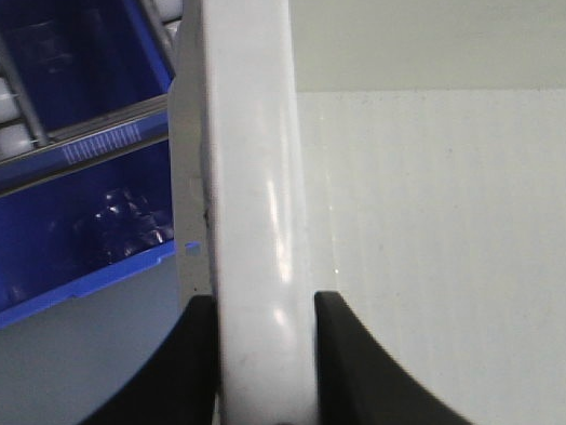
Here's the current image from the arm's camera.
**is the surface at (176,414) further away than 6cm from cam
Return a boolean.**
True

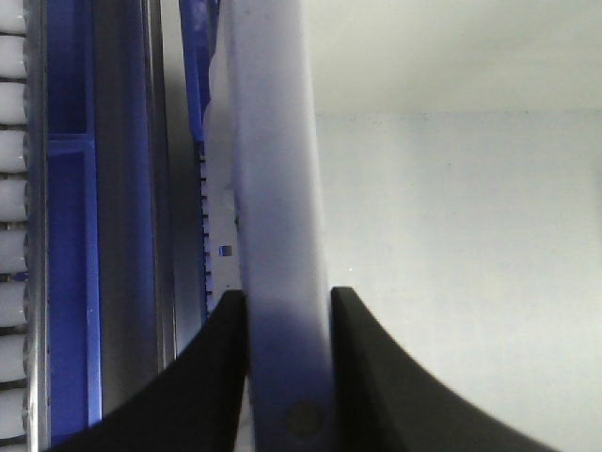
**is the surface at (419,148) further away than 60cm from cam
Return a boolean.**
False

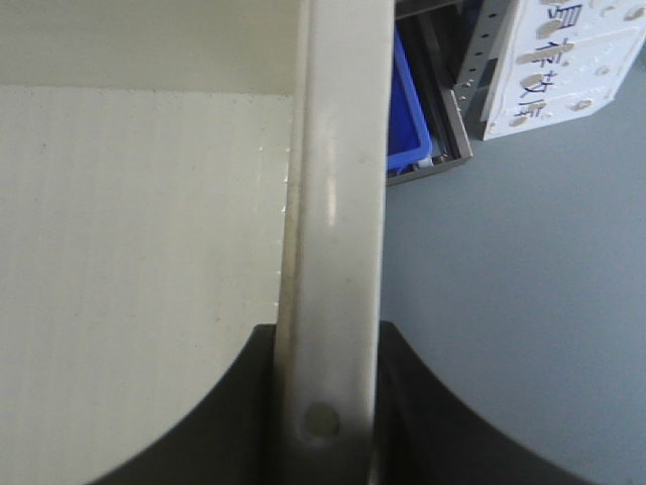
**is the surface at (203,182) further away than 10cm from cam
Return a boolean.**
True

